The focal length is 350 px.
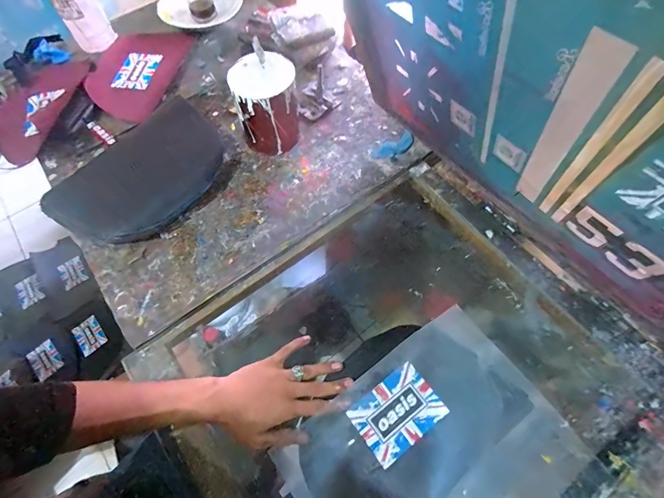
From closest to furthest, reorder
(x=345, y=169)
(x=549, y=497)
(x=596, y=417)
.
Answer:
(x=549, y=497), (x=596, y=417), (x=345, y=169)

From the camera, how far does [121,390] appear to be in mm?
387

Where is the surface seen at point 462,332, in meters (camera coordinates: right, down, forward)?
(0.189, 0.122, 0.519)

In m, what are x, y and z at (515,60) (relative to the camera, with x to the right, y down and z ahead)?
(0.144, -0.149, 0.285)

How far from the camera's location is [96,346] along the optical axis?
1.15 metres

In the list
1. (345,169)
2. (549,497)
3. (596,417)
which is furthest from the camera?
(345,169)

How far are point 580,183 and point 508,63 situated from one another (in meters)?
0.14

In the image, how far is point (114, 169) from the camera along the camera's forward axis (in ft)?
2.05

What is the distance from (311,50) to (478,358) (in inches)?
26.84

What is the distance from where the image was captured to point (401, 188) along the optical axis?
2.107ft

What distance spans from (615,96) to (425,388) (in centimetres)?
38.8

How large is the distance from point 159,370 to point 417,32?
0.54 metres

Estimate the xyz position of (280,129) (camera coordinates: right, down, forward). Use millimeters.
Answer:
(-95, -215, 624)

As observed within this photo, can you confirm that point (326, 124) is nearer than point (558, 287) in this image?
No

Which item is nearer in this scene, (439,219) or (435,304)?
(435,304)

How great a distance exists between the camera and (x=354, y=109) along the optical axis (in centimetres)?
73.2

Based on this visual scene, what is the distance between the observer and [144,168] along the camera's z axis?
628mm

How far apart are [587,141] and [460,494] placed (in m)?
0.41

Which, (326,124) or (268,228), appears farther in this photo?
(326,124)

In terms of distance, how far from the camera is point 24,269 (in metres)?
1.32

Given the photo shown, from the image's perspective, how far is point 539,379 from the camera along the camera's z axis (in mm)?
507

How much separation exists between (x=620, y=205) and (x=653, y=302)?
15.1cm

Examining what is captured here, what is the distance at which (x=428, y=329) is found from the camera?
0.51m
